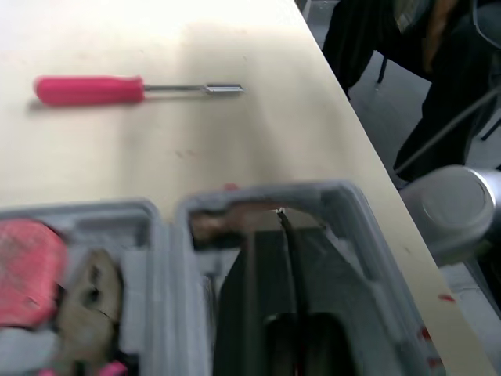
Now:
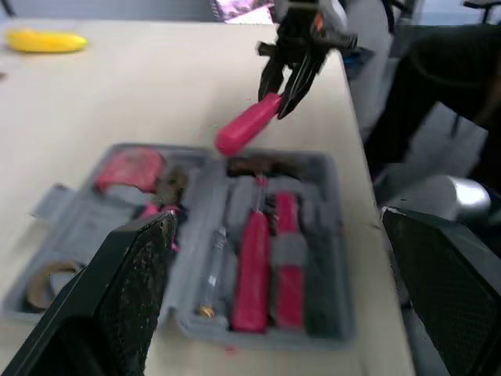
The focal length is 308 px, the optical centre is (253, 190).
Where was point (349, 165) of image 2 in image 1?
[373, 188]
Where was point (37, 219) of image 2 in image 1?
out of view
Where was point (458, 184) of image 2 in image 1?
[486, 181]
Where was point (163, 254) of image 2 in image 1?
on the gripper
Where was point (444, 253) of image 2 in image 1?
on the gripper
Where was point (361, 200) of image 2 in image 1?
[412, 252]
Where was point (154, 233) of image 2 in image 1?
on the gripper
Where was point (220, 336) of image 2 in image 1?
out of view
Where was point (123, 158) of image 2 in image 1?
out of view
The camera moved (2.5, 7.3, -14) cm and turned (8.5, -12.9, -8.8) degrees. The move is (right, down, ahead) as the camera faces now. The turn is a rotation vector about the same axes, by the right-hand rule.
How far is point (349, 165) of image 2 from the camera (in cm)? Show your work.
In image 1: (373, 188)
Lens distortion: small
Corrected for the turn = (373, 188) rotated by (-8.5, 12.9, 8.8) degrees = (460, 264)
Shift in x = 460 - 349 = 111 px
Pixels from centre = 460 - 253 = 207 px
Depth = (focal length · move right - pixels from centre · move ahead) / shift = (308 · 2.5 - 207 · (-14)) / 111 = (770 - (-2898)) / 111 = 3668 / 111 = 33.0 cm
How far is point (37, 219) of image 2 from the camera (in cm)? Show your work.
In image 1: out of view, so can't triangulate
Depth ≈ 27.5 cm
